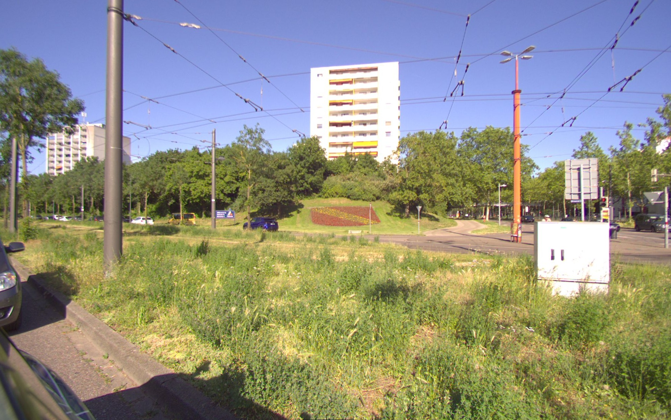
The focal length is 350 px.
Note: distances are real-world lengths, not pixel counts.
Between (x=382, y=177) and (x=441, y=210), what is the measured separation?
11866mm

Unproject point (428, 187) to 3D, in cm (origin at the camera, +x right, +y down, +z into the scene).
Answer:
(1307, -271, 4642)

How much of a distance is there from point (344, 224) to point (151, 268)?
36469mm

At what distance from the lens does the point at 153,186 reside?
37357 millimetres

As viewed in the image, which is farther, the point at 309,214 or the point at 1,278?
the point at 309,214

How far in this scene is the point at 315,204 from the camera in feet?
173

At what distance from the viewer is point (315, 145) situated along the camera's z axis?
52825 mm

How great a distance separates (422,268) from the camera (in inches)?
348

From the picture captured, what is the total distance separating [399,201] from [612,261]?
46.3 meters

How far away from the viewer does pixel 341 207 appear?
51.0m

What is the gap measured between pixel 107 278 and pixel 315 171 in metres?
47.6

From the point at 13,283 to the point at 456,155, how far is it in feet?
270

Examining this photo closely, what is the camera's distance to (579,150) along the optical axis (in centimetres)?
5409

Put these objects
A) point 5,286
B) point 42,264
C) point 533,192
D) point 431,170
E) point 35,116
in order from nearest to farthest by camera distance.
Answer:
point 5,286
point 42,264
point 35,116
point 431,170
point 533,192

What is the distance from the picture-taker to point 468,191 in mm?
68841

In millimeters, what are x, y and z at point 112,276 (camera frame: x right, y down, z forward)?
(-4165, 1252, 6677)

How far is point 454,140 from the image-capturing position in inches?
2954

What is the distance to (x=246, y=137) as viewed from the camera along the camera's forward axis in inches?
1033

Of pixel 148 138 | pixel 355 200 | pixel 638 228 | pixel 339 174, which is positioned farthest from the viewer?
pixel 339 174

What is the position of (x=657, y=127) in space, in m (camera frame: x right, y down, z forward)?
(33.61, -8.10, 35.80)

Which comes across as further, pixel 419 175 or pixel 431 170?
pixel 431 170

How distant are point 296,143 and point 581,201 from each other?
121 ft
